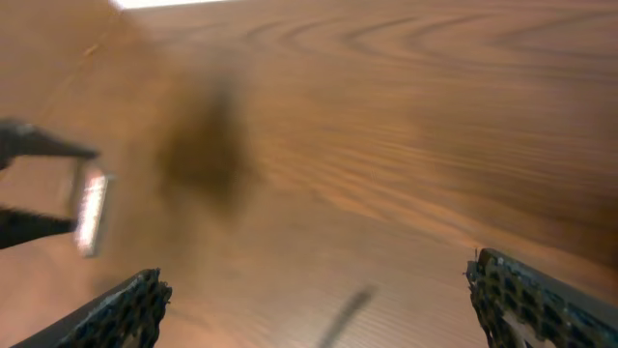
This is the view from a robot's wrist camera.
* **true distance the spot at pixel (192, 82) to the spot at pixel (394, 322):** 20 inches
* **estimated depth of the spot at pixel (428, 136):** 13 inches
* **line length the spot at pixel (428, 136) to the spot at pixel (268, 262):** 9 inches
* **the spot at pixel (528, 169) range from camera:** 11 inches
